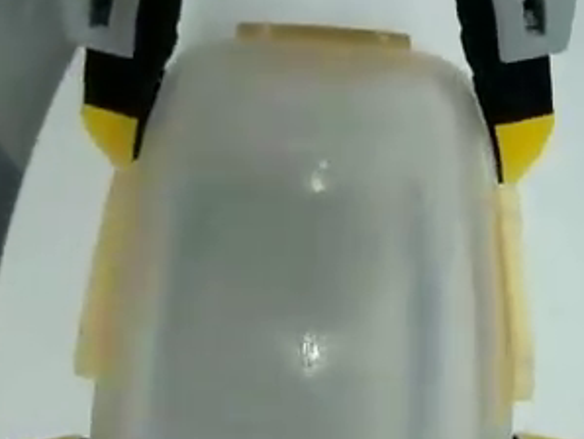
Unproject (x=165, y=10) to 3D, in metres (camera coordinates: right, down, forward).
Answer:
(-0.033, -0.056, 0.097)

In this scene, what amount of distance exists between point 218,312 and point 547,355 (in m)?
0.155

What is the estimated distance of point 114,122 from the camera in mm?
123

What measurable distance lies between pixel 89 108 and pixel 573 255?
227 mm

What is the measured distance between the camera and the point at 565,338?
165mm

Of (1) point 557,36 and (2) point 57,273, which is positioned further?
(2) point 57,273

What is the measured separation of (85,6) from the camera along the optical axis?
8.8cm

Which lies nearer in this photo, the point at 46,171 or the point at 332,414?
the point at 332,414

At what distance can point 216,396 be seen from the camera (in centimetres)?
9.9

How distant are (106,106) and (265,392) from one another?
0.096 meters

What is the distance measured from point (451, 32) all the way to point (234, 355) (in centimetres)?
24.7

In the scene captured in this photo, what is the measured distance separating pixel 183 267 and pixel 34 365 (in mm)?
117

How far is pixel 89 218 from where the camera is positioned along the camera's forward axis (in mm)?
192

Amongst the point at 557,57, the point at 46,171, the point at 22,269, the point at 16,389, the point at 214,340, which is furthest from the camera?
the point at 557,57

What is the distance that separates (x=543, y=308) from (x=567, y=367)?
32 millimetres

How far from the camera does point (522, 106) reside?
0.326ft

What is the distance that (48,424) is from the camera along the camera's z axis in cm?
15.0

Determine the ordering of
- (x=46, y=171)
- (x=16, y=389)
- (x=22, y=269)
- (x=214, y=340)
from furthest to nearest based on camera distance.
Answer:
1. (x=46, y=171)
2. (x=22, y=269)
3. (x=16, y=389)
4. (x=214, y=340)

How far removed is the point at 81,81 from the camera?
8.95 inches

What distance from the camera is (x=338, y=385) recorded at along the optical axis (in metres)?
0.099

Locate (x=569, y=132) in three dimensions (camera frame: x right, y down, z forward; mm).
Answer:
(173, -58, 214)

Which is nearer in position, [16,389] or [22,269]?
[16,389]

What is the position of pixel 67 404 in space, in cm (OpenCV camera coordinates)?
(-10.2, 8.2, 15.5)
